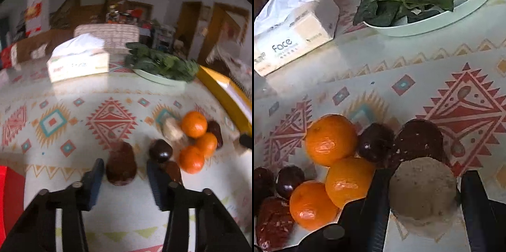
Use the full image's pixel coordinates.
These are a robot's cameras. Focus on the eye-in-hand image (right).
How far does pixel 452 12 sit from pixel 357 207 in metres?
0.220

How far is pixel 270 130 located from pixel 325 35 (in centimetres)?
14.8

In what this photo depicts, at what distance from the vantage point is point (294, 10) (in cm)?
37.7

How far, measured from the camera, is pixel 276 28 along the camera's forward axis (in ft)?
1.249

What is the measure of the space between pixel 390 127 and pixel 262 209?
4.79 inches

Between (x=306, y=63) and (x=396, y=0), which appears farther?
(x=306, y=63)

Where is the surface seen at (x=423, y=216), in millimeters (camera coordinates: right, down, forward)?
(16, 34, 105)

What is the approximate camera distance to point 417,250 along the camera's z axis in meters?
0.154

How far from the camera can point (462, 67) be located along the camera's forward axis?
22.7cm

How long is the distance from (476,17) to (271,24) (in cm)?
29.8

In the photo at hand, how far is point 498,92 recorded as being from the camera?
192 millimetres

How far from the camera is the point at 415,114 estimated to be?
0.725 ft

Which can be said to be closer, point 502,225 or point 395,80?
point 502,225

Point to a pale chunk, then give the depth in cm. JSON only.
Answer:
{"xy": [424, 194], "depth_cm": 10.5}

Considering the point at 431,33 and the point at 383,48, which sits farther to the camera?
the point at 383,48

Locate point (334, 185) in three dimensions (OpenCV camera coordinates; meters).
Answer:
(-0.029, 0.036, 0.174)

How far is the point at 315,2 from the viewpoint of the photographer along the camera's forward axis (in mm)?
366

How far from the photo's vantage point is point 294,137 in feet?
0.939
